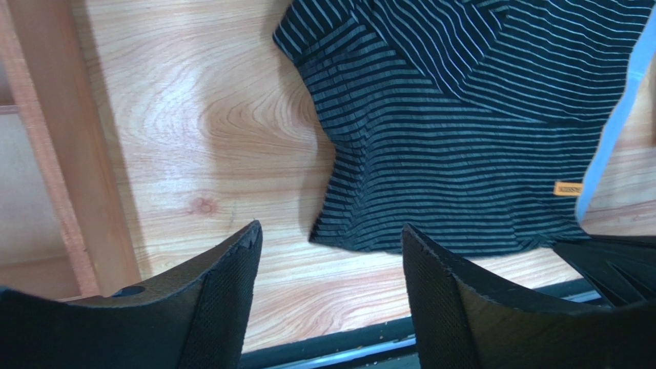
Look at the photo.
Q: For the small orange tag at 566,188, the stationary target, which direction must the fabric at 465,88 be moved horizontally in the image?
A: right
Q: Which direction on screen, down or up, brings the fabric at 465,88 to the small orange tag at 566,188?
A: down
